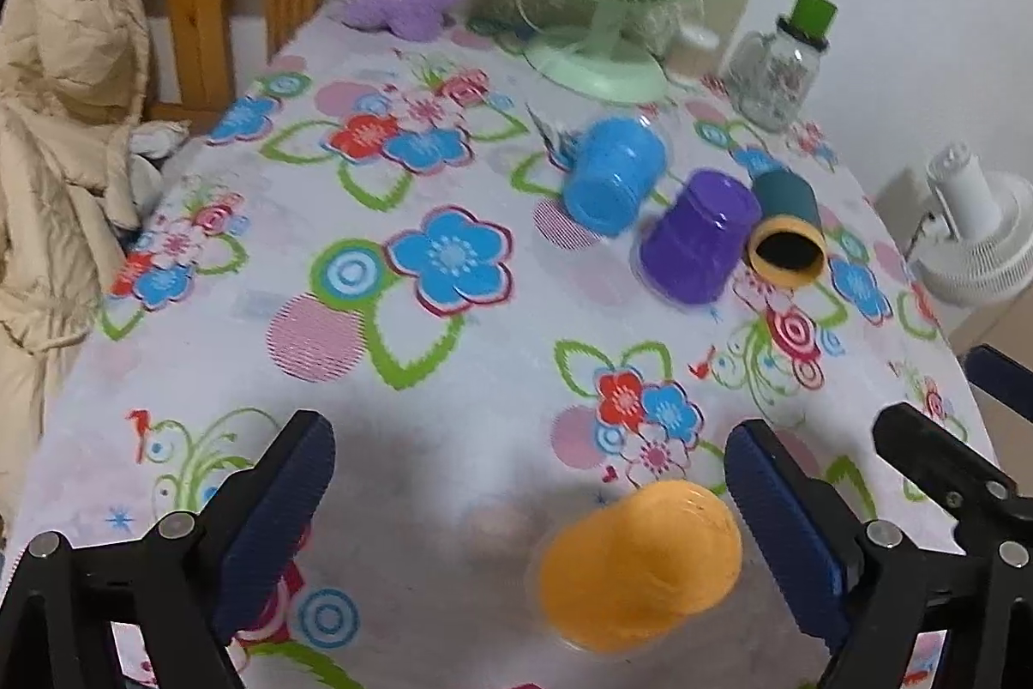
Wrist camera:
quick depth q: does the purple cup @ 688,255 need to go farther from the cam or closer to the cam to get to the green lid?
Farther
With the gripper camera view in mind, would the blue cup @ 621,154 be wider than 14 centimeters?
No
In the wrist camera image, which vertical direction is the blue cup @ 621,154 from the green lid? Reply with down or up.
Down
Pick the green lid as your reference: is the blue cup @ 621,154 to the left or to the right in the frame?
Left
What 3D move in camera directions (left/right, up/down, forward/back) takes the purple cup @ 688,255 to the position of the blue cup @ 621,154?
3.6 centimeters to the left / 7.4 centimeters up / 3.8 centimeters forward
